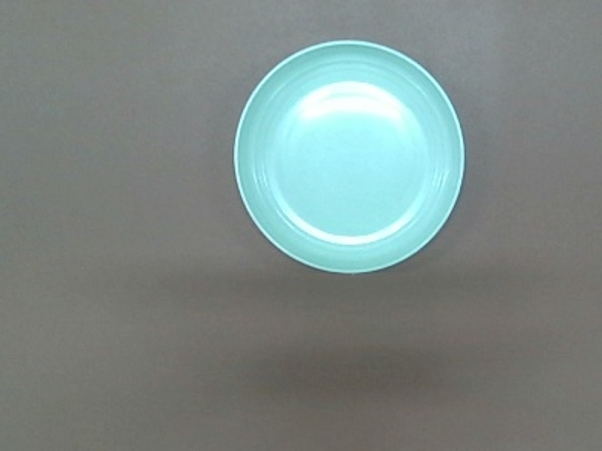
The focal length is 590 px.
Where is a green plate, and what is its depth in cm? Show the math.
Location: (350, 142)
Opposite edges: (349, 42), (349, 272)
Apparent size = 272 - 42 = 230 px
True size: about 19.6 cm
Distance from the camera = focal length * true size / apparent size = 590 * 19.6 / 230 = 50.3 cm
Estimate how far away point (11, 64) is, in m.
0.512
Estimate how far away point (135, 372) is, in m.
0.574
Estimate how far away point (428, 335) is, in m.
0.571
